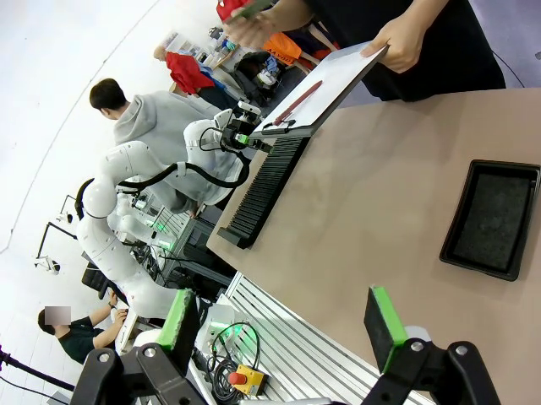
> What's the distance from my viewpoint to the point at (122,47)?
Approximately 4094mm
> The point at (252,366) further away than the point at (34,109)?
No
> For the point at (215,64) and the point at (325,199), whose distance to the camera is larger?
The point at (215,64)
